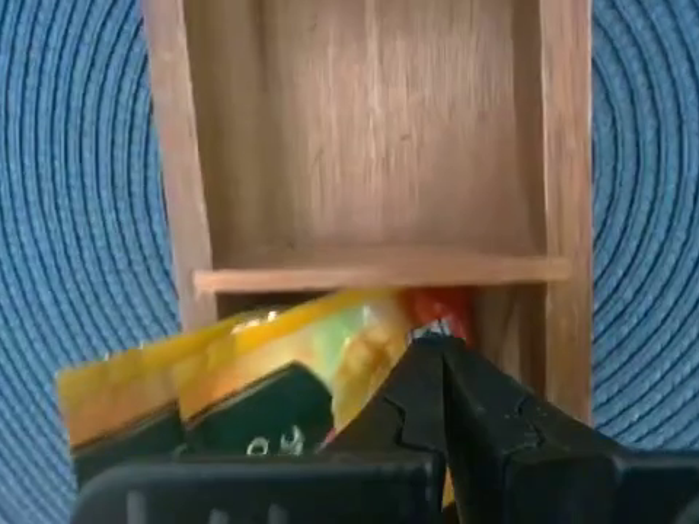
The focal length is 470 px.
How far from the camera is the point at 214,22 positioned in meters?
0.110

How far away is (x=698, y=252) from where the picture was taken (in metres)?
0.115

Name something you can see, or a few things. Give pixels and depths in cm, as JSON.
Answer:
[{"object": "orange sachet", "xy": [254, 370], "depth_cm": 9.2}]

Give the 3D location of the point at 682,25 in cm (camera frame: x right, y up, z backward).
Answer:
(8.1, 5.8, -10.8)

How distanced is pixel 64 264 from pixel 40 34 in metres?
0.067

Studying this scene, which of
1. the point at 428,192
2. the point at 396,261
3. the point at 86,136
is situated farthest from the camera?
the point at 86,136

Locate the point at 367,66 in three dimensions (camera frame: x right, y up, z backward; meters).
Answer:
(0.005, 0.050, -0.121)

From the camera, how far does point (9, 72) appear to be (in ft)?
0.482

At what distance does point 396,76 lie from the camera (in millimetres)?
120

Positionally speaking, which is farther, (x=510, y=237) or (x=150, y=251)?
(x=150, y=251)

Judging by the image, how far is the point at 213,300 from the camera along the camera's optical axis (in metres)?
0.101

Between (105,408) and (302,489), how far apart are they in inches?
1.97

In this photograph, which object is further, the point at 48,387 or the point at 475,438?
the point at 48,387

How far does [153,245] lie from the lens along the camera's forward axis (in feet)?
0.479

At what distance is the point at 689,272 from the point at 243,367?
114mm

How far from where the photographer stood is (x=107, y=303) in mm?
152

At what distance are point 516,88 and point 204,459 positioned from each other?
110 millimetres

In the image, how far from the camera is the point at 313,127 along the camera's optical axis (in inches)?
4.89
